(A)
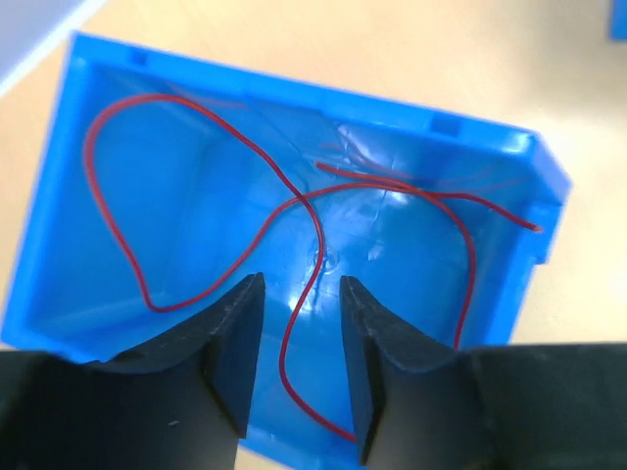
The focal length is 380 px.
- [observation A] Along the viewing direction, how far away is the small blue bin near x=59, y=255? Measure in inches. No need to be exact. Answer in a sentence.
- The depth is 7 inches.
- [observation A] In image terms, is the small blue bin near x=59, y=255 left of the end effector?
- Yes
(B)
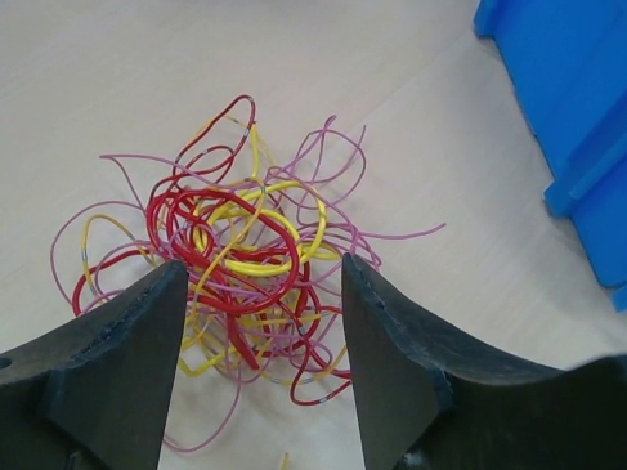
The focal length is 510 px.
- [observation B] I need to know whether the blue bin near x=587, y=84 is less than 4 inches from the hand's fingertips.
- No
